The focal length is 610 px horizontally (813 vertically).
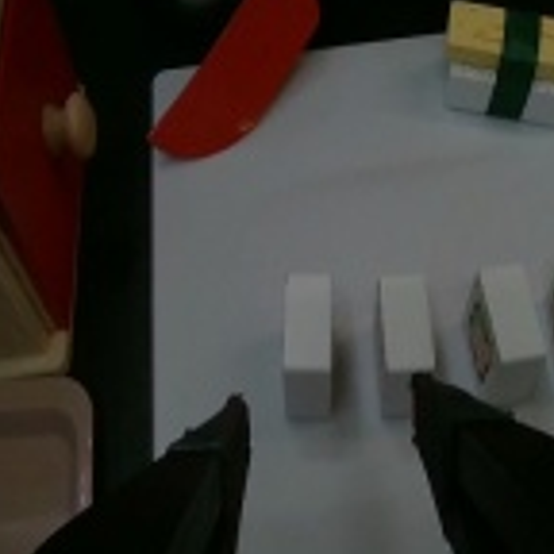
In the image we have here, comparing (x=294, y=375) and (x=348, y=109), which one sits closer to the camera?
(x=294, y=375)

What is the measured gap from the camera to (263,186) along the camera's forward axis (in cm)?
34.4

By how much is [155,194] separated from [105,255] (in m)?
0.038

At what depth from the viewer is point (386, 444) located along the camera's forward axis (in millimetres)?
276

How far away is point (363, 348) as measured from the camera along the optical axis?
0.298 m

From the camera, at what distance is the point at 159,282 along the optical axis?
32.1cm

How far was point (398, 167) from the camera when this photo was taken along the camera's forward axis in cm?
34.5

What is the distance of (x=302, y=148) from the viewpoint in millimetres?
355

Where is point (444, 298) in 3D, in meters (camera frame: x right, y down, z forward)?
(0.087, 0.008, 0.307)

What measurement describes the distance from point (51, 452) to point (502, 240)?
24.2cm

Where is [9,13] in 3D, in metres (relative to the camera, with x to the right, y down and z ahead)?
(-0.114, -0.084, 0.271)

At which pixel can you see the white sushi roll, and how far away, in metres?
[409,325], 0.256 metres

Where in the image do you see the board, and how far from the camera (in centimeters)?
[409,209], 33.2 centimeters

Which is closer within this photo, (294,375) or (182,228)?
(294,375)

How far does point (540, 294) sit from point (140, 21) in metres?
0.282

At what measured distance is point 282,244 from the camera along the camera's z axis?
1.073 feet

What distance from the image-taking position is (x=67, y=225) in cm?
31.7

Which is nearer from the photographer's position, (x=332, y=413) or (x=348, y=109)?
(x=332, y=413)

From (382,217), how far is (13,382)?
0.648 feet
